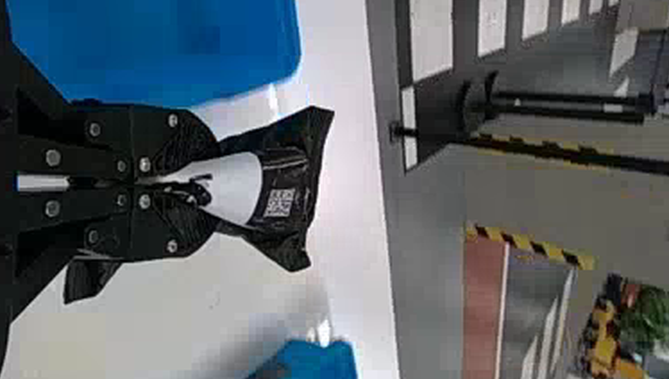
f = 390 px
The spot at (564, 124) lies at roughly 2.35 m from the camera.
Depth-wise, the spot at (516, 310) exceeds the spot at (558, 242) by 1.79 m.
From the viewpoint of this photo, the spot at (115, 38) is 0.29 m away.
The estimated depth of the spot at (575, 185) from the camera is 2.11 m.
